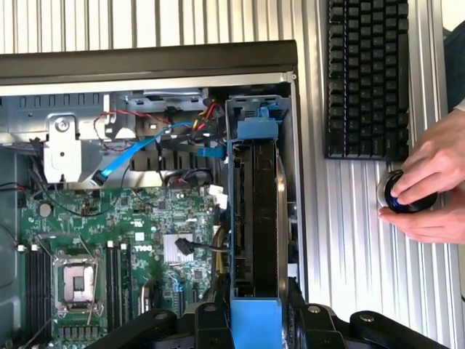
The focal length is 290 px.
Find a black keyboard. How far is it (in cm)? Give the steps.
Location: (367, 120)
Edge pixels: (327, 79), (407, 80)
Apparent size = sqrt((407 - 327)^2 + (80 - 79)^2) = 80 px
Real size: about 11.8 cm
Distance = focal length * real size / apparent size = 290 * 11.8 / 80 = 42.8 cm
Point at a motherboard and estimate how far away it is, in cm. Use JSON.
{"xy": [102, 262], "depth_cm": 43.5}
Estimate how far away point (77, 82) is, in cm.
29.6
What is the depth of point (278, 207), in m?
0.119
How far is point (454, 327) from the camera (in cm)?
44.4
